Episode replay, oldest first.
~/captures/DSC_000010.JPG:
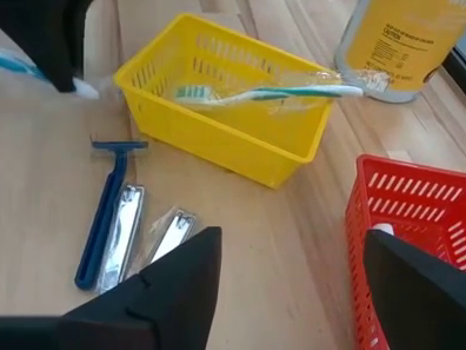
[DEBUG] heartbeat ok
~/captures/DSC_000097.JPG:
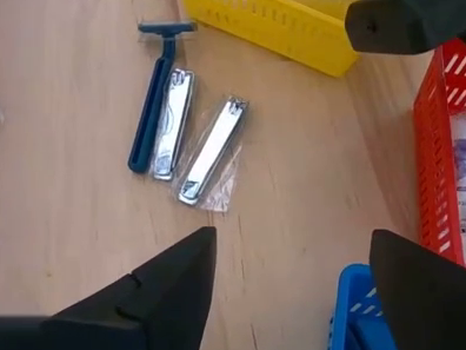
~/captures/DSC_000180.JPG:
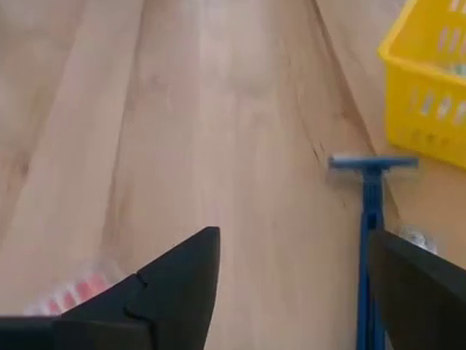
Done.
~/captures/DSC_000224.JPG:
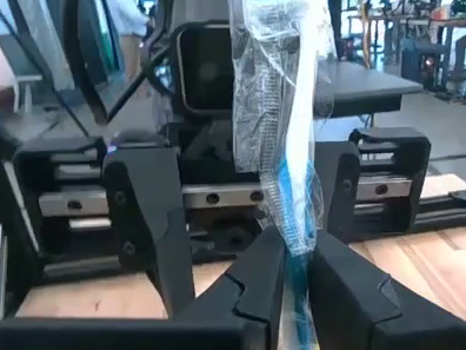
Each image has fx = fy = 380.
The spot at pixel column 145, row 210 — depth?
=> 15.4 cm
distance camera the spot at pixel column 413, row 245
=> 55.8 cm
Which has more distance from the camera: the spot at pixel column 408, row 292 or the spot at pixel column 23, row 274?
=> the spot at pixel column 23, row 274
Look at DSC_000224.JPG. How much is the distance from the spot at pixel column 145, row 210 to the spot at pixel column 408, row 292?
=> 11.0 cm
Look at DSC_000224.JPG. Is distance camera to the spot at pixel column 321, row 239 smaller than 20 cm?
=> yes
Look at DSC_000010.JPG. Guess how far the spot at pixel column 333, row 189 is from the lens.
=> 32.4 cm
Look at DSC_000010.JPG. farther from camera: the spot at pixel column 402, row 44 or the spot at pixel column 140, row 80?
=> the spot at pixel column 402, row 44
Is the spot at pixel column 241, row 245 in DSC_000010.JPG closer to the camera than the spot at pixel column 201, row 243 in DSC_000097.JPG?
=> no
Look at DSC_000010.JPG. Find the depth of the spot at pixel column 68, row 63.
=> 29.9 cm
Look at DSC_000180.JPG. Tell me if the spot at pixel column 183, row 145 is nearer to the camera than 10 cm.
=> no
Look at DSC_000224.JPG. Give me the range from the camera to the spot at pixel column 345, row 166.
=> 16.4 cm
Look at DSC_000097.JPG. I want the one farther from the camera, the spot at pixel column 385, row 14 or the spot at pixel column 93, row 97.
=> the spot at pixel column 93, row 97
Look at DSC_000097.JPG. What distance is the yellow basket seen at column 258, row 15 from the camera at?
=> 25.3 cm
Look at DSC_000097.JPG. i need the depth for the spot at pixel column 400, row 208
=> 23.6 cm
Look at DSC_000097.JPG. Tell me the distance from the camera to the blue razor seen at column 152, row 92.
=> 25.9 cm
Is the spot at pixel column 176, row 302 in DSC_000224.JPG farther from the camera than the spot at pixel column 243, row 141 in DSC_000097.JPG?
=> no
